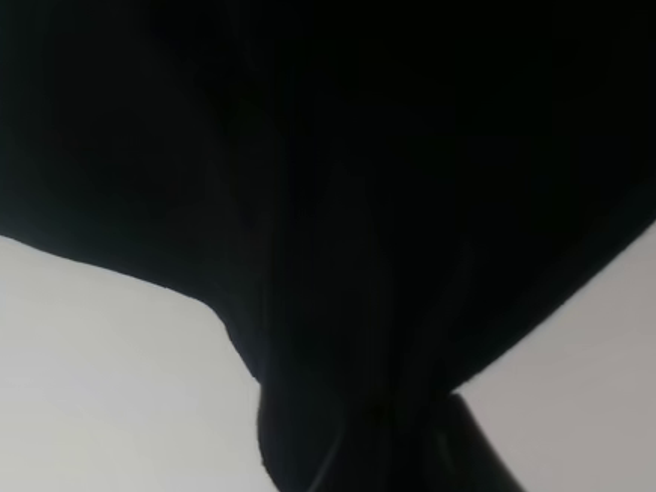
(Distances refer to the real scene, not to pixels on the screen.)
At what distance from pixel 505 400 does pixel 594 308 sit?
4.2 centimetres

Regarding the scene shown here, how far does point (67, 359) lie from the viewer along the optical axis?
31.7 centimetres

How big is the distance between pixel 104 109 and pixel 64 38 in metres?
0.025

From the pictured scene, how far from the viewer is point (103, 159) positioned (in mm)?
298

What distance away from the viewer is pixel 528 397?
29.9cm

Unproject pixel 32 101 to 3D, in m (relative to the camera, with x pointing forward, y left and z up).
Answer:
(0.294, 0.093, 0.046)

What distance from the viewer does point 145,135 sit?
0.965 feet

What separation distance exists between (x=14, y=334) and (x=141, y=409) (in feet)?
0.165

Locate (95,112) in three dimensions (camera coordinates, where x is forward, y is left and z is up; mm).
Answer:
(293, 74, 43)

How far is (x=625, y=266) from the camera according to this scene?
28.6cm

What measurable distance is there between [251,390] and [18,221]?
96 millimetres

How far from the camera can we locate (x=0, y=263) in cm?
32.2

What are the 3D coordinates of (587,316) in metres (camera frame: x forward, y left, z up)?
(0.292, -0.083, -0.022)

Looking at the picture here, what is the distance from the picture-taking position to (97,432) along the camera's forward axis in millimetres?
320

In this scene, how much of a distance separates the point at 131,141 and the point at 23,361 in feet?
0.284

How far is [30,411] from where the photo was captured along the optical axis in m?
0.322

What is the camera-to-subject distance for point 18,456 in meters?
0.326

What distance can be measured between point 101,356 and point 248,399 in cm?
5.3
